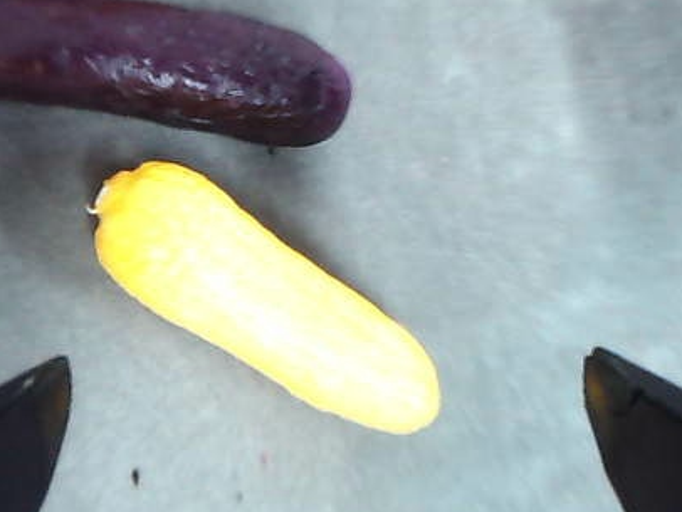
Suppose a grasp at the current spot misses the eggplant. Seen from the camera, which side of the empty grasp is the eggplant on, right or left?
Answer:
left
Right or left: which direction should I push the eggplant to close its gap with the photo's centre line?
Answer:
right
